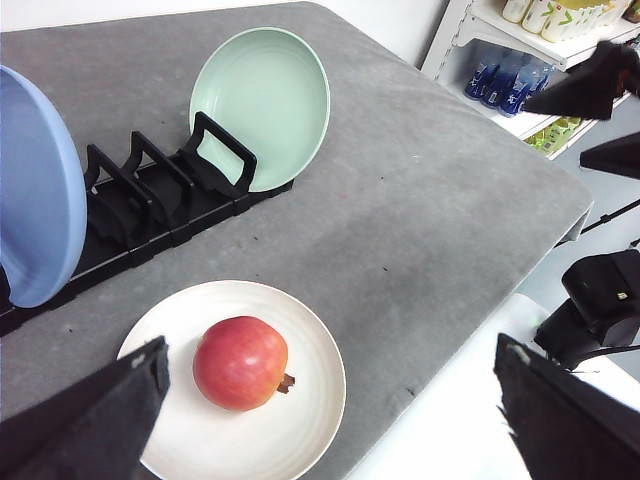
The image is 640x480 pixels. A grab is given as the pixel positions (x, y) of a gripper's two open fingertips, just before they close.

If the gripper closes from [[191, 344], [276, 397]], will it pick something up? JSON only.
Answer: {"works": true}

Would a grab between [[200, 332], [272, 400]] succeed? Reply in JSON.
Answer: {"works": true}

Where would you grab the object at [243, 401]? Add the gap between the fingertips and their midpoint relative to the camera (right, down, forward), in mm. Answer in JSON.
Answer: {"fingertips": [[190, 351], [289, 374]], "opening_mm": 90, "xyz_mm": [-82, 111, 406]}

